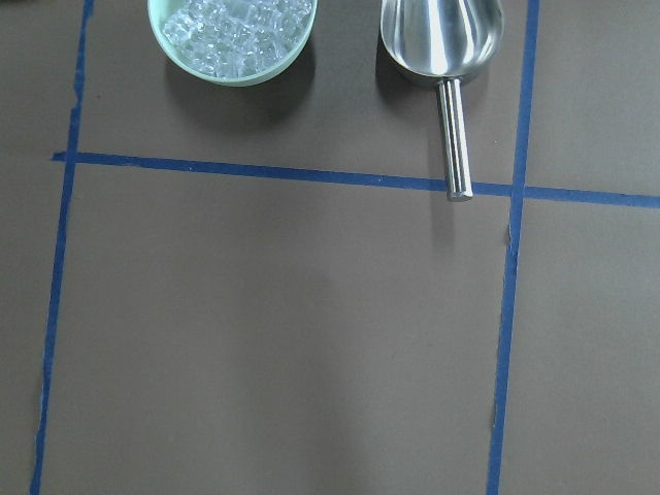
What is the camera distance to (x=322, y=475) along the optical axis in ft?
1.350

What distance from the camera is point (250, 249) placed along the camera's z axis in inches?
16.62

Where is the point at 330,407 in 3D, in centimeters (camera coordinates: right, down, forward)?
(-0.1, 14.0, 41.3)

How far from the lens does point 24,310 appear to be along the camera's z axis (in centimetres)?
43.4

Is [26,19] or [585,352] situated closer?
[585,352]

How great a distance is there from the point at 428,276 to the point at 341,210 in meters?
0.094

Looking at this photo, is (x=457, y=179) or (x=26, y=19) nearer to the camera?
(x=457, y=179)

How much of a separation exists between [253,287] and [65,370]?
0.187m

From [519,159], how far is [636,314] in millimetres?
162

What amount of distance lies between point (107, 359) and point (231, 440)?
0.133 metres

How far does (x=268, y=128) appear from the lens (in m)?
0.424

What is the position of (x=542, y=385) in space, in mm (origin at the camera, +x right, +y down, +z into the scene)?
(179, 117, 402)

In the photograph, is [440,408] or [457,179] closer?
[457,179]

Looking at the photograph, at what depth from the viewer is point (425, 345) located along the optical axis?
409 mm

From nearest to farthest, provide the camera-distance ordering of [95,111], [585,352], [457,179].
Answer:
[457,179]
[585,352]
[95,111]

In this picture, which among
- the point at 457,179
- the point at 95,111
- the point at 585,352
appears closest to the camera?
the point at 457,179

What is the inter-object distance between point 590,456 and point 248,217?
355 mm

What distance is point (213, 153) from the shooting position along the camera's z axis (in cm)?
42.7

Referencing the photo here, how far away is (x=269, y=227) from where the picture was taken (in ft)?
1.383

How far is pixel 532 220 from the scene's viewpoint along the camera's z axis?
40.7cm

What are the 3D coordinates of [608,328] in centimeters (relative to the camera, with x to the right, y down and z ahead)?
(23.3, 6.9, 40.0)

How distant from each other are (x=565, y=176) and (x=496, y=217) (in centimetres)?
6.7

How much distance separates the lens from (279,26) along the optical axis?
1.277 ft
